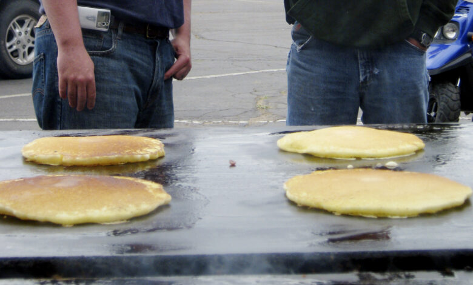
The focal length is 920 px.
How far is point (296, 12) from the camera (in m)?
2.426
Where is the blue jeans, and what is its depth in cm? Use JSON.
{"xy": [113, 82], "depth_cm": 231.6}
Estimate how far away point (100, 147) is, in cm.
193.7
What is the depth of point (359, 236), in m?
1.492
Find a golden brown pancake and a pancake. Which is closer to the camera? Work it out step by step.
Golden brown pancake: at (351, 143), depth: about 195.6 cm
Pancake: at (376, 192), depth: about 162.6 cm
Depths: 162.6 < 195.6
Closer: pancake
